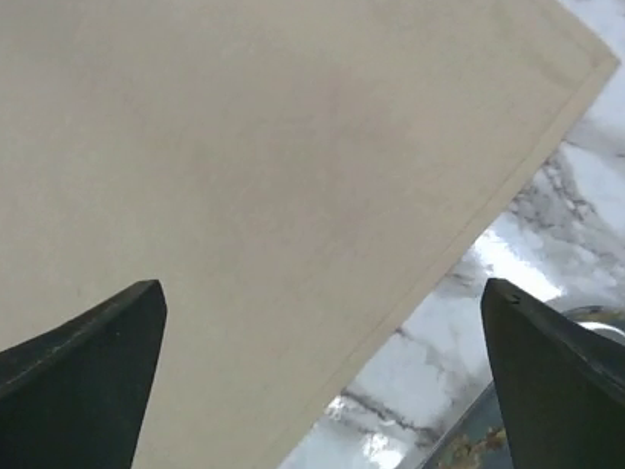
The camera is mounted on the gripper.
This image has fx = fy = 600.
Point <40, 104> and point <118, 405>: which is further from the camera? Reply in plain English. That would be point <40, 104>.
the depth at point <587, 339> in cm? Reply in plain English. I'd say 10.0 centimetres.
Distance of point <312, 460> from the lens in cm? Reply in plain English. 37.2 centimetres or so.
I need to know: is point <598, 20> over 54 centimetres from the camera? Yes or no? No
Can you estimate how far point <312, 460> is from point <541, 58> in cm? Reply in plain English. 27.6 centimetres or so.
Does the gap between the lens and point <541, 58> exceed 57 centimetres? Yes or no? No
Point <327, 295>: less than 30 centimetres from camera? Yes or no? No
